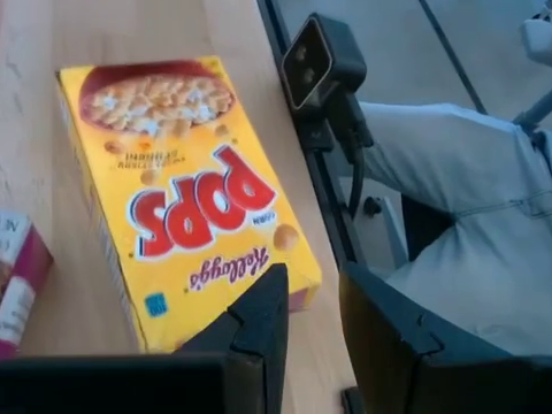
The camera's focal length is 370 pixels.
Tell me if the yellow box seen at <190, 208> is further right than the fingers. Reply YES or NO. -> NO
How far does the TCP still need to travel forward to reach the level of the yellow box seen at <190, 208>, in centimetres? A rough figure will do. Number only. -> 4
